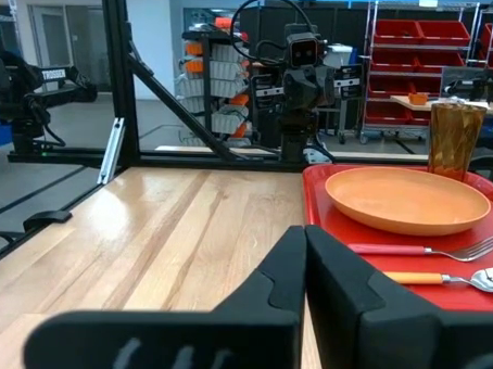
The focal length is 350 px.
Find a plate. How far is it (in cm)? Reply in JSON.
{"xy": [407, 202], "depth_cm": 58.1}
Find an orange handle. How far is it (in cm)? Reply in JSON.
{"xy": [409, 276], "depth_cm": 38.5}
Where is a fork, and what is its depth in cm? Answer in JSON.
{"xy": [465, 254], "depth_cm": 44.2}
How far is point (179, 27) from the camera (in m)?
4.594
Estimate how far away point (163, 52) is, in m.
4.676
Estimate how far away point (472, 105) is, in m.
0.614
